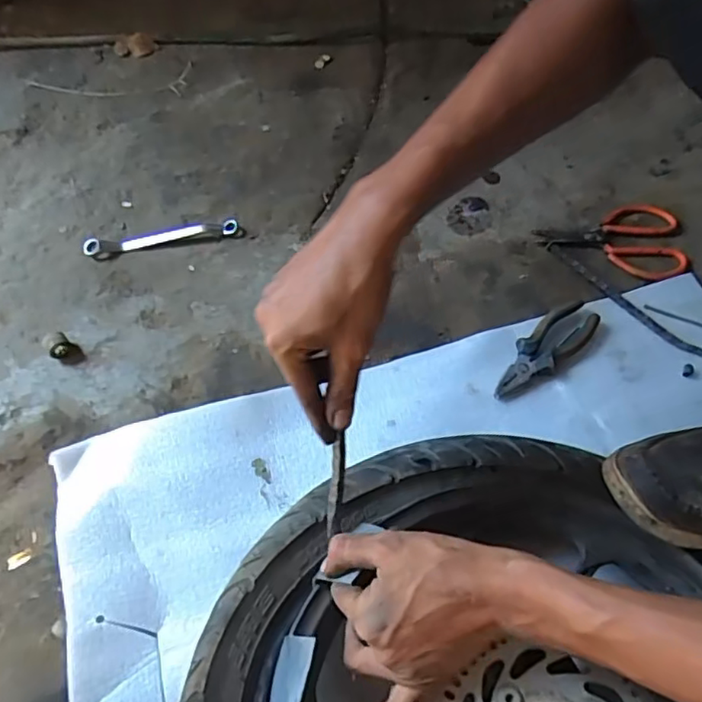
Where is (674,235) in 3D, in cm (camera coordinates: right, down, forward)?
(41.1, -14.6, 74.7)

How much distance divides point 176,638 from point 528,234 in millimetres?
605

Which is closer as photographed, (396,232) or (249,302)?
(396,232)

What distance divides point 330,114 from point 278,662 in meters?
0.744

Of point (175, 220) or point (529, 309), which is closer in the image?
point (529, 309)

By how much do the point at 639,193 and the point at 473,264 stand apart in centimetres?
25.9

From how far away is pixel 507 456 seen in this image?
53.4cm

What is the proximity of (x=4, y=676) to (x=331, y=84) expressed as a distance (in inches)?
34.11

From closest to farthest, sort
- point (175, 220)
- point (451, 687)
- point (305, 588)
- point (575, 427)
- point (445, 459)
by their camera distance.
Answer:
point (451, 687) < point (305, 588) < point (445, 459) < point (575, 427) < point (175, 220)

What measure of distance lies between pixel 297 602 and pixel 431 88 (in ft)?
2.563

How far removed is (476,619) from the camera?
0.379m

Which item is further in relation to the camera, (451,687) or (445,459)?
(445,459)

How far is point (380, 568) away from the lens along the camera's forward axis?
39.9cm

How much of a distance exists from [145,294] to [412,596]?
51.0 cm

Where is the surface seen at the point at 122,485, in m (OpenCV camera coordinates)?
(-0.222, 0.130, 0.577)

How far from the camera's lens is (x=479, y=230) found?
767mm

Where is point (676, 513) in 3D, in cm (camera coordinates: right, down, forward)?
(24.8, 12.3, 44.8)

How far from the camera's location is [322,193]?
797 millimetres

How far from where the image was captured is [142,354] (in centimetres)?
68.8

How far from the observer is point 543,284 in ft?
2.347

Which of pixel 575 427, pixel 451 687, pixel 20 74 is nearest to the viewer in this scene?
pixel 451 687

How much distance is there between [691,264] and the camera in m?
0.722

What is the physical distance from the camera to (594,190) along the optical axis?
31.26 inches
